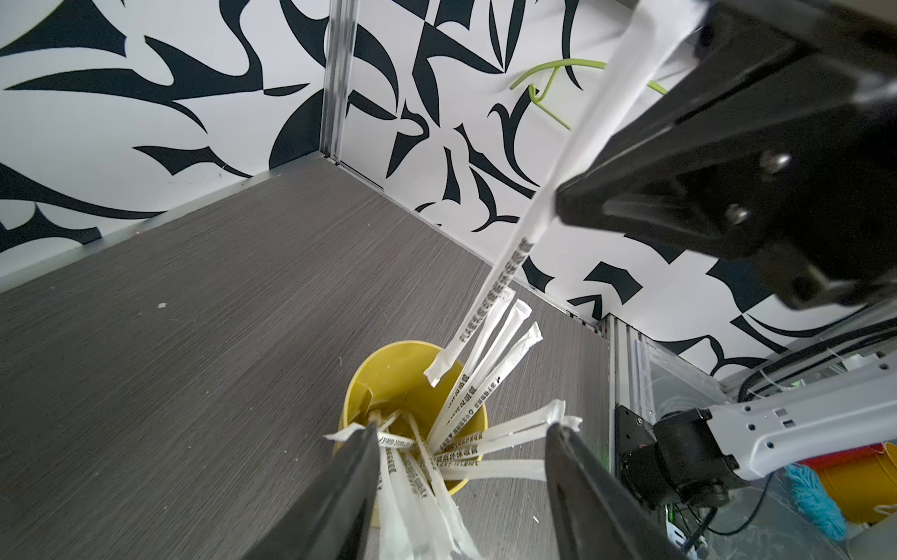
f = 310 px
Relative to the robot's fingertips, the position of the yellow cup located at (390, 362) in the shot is higher.
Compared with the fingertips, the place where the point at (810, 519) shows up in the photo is lower.
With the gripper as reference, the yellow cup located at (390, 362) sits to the left.
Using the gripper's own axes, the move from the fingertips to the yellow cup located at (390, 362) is 6.0 cm to the left, 11.1 cm down and 15.5 cm forward.
